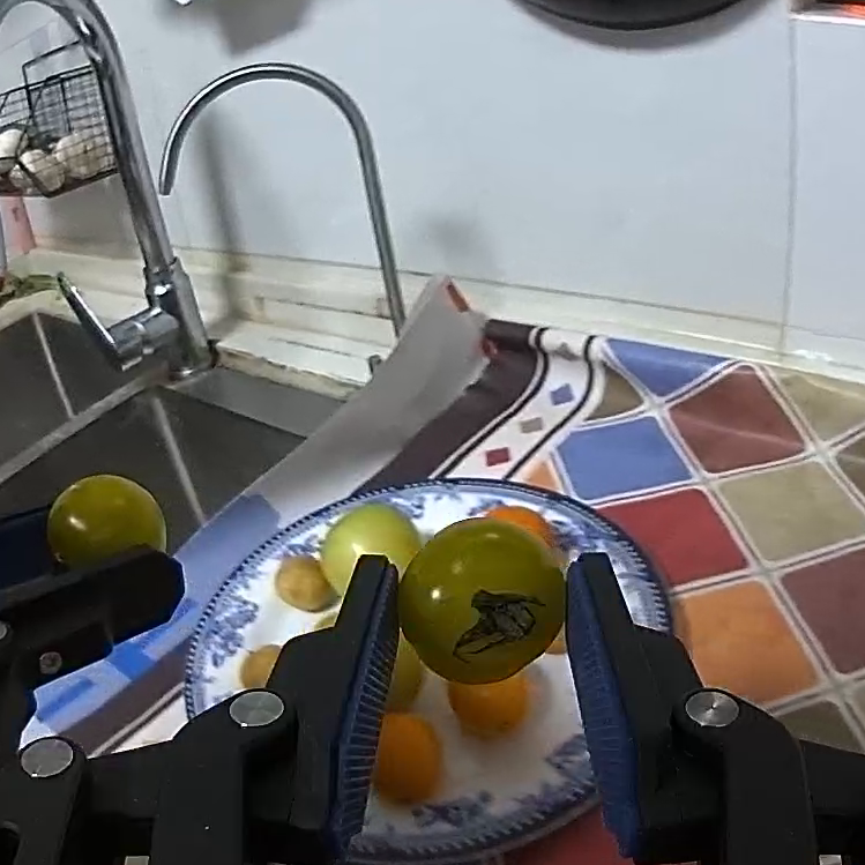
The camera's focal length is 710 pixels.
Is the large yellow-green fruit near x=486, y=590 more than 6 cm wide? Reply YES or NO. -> NO
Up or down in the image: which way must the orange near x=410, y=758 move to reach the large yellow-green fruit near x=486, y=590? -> up
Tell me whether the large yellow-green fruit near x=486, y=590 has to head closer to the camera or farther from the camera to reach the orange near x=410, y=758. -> farther
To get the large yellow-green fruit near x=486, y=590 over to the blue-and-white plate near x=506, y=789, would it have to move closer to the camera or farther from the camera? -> farther
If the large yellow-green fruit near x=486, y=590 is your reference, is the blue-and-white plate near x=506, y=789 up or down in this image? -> down
